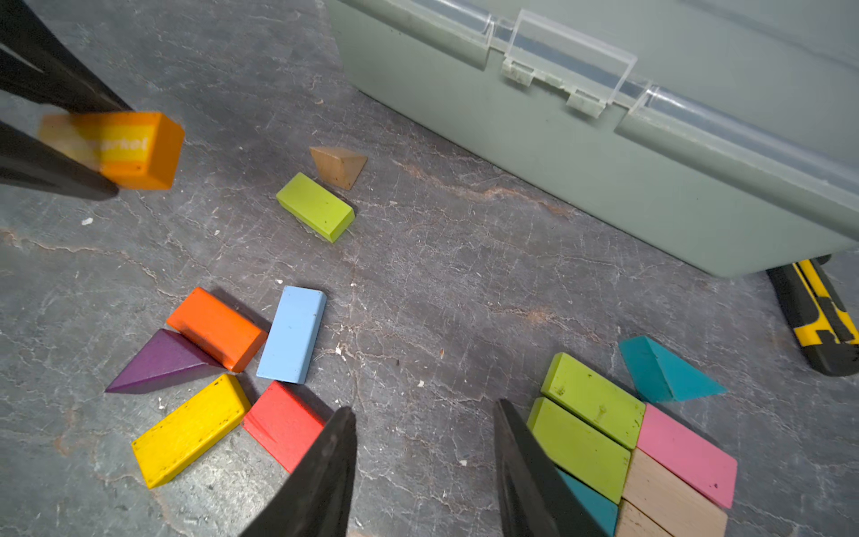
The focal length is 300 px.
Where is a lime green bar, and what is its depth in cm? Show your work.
Pixel: (317, 207)
Opposite edges: (286, 184), (346, 228)
Apparent size = √((346 - 286)² + (228 - 184)²) = 74 px
Physical size ≈ 6.3 cm
Distance = focal length × physical size / apparent size = 300 × 6.3 / 74 = 25.5 cm
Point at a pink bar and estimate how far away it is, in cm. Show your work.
Pixel: (696, 461)
Opposite edges: (676, 475), (701, 437)
Apparent size = √((701 - 676)² + (475 - 437)²) = 45 px
Physical size ≈ 2.9 cm
Distance = focal length × physical size / apparent size = 300 × 2.9 / 45 = 19.3 cm
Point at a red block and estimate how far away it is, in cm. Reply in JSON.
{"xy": [284, 426], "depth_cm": 18.8}
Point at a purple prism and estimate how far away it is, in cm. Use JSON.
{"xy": [171, 362], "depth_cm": 18.6}
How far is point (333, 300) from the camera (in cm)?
23.3
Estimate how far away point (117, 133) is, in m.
0.131
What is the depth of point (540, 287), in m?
0.249
